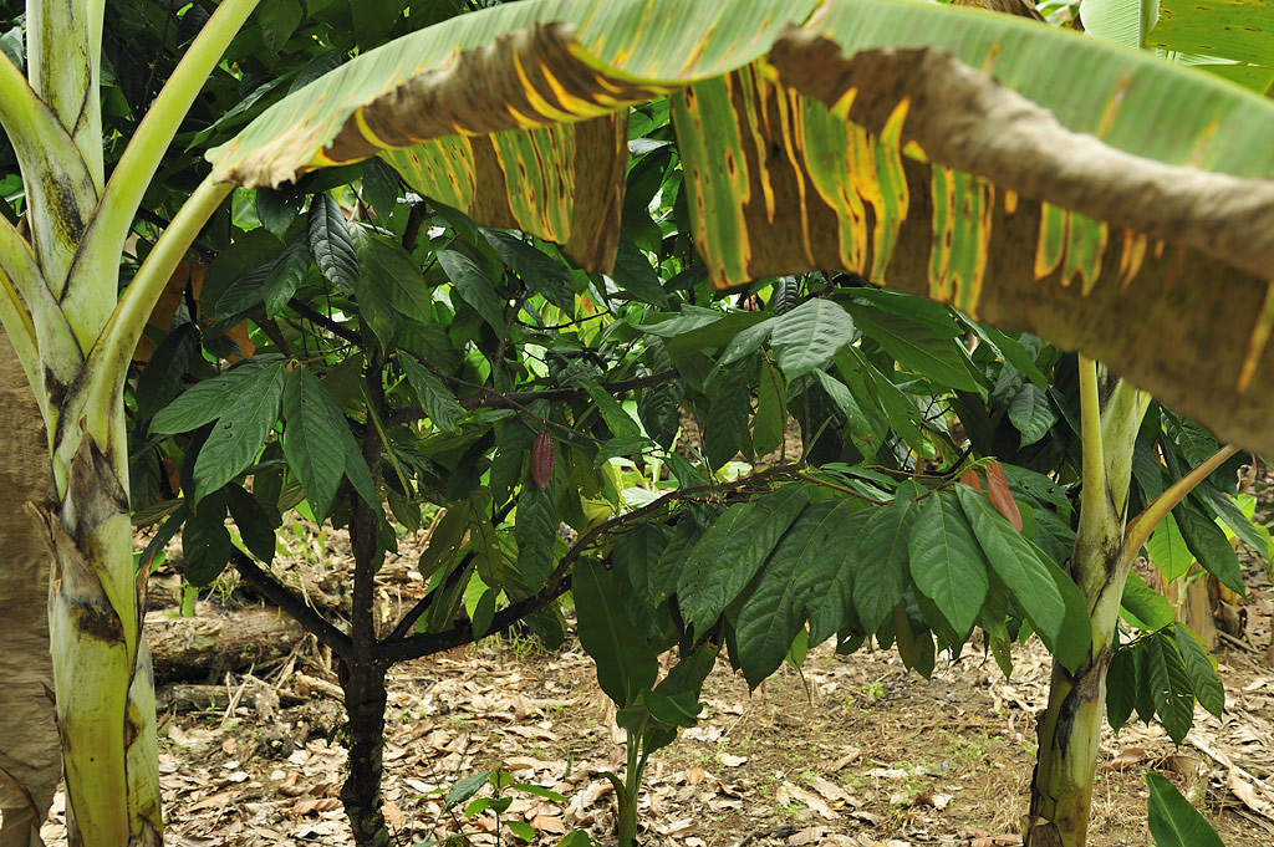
Query: How much is the width of the dark green leaf near column 785, row 591?
Result: 10 centimetres
Query: Okay, and how long is the dark green leaf near column 785, row 591?
Result: 33 centimetres
Query: What distance is the leaf stem near column 1170, row 500 from the camera at?
Result: 236 centimetres
